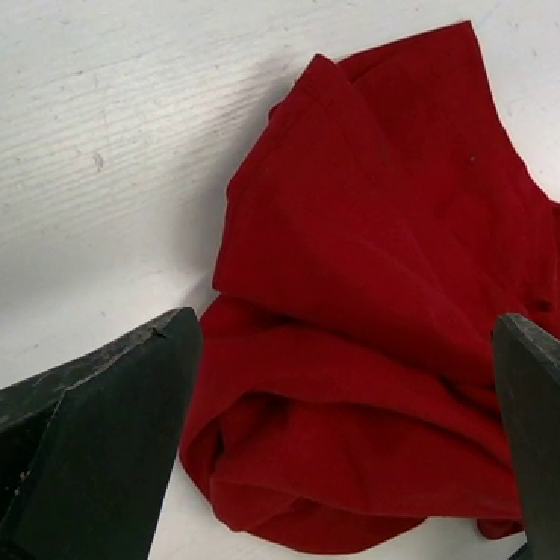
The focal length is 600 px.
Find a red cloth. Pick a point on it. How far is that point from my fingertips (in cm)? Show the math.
Where the fingertips would meet: pixel (342, 325), depth ≈ 14.9 cm
Red cloth: pixel (391, 223), depth ≈ 28.9 cm
Forward = object depth - fingertip depth = 28.9 - 14.9 = 14.0 cm
Right of the fingertips ≈ 1.9 cm
Down from the fingertips ≈ -3.4 cm
Distance = sqrt(forward^2 + right^2 + down^2) = sqrt(14.0^2 + 1.9^2 + (-3.4)^2) = 14.5 cm
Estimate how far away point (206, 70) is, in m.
0.303
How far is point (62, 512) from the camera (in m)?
0.086
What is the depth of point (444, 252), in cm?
34.3
